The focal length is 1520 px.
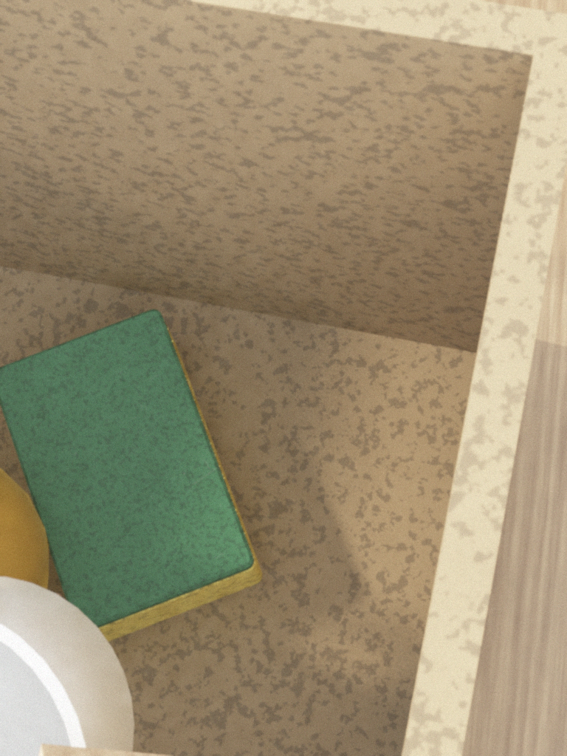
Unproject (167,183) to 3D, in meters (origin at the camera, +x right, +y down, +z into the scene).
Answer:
(-0.033, -0.055, 0.429)

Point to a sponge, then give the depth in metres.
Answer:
[125,476], 0.479 metres

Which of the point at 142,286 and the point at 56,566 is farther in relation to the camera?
the point at 142,286

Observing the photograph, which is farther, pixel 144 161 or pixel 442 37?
pixel 144 161

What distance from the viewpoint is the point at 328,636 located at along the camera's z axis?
500mm

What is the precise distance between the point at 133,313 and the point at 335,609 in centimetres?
12.5

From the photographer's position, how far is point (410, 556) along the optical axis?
0.505 meters

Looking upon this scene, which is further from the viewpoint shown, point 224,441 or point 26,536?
point 224,441

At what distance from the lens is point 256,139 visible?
385 mm

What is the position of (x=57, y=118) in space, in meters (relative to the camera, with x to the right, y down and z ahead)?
(-0.059, -0.068, 0.400)

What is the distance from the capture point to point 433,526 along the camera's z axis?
1.664 feet

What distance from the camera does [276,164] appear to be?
39.9 centimetres

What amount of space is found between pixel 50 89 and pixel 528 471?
0.219m

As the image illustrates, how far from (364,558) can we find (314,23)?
9.05 inches

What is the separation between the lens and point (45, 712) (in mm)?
420

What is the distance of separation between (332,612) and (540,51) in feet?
0.788

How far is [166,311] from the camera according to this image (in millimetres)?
534

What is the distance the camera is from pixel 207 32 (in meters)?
0.335
